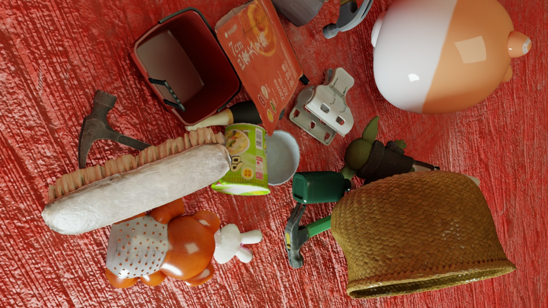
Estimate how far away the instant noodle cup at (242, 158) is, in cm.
66.5
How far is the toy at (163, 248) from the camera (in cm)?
64.5
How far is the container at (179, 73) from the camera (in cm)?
56.0
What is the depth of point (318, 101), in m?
0.743
